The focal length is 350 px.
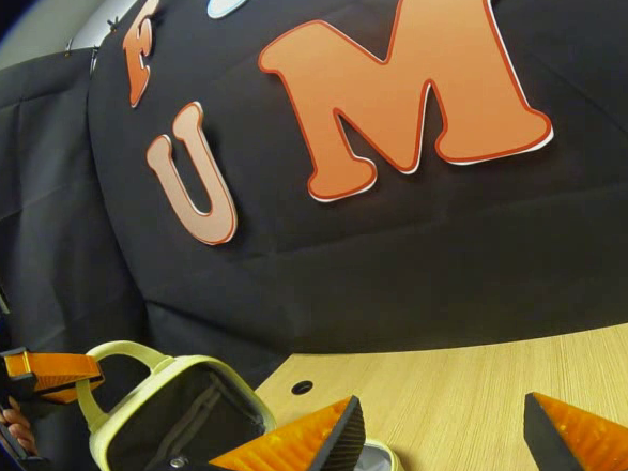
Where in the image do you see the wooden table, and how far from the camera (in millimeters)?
(560, 382), 356 millimeters

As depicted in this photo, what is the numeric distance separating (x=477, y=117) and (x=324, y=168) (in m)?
0.226

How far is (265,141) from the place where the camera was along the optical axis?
1.725ft

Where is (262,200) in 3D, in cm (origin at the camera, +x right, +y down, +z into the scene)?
(-8.9, -6.6, 58.1)

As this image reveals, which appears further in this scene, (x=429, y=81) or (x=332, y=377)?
(x=332, y=377)

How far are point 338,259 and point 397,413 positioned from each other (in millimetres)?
300

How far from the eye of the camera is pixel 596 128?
0.282 metres

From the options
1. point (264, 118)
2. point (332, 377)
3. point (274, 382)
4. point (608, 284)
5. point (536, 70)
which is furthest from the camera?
point (274, 382)

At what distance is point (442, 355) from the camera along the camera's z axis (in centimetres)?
55.8

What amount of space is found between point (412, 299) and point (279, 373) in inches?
16.19

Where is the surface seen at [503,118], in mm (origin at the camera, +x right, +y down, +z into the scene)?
(207, -161, 335)

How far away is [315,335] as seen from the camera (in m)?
0.697

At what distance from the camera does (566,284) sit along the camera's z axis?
393 mm

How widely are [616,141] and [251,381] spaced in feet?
3.197

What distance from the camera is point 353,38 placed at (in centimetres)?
38.6

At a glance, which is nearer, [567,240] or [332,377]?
[567,240]

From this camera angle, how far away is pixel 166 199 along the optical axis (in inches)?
28.81

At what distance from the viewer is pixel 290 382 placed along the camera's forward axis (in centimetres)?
69.2
